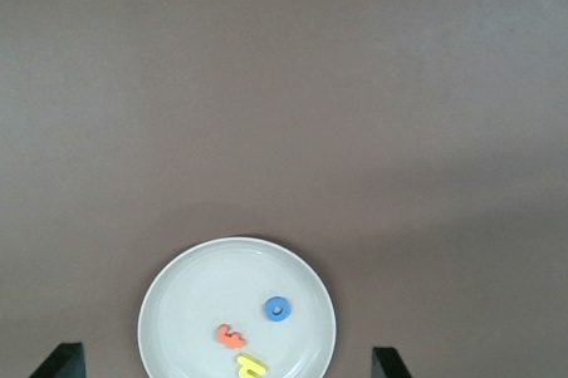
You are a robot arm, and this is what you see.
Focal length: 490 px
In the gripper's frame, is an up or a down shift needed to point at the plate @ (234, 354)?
The gripper should go down.
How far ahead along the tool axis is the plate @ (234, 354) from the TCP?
Still 330 mm.
